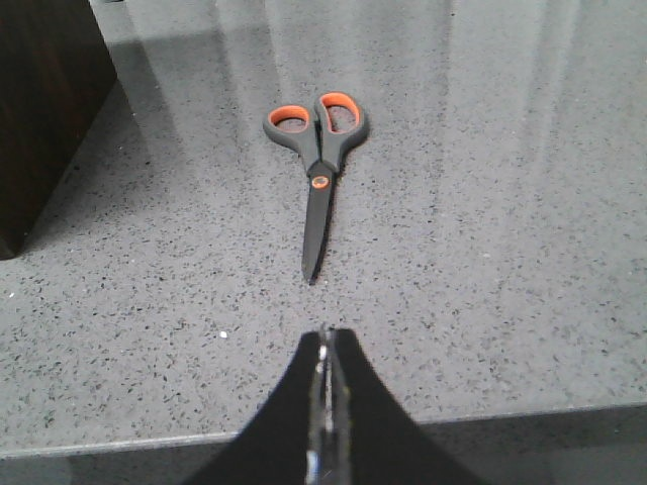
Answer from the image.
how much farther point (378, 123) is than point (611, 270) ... 12.9 cm
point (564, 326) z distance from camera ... 23.3 cm
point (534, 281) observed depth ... 25.5 cm
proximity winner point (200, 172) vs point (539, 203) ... Point (539, 203)
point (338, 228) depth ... 29.9 cm
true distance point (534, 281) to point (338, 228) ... 11.2 cm
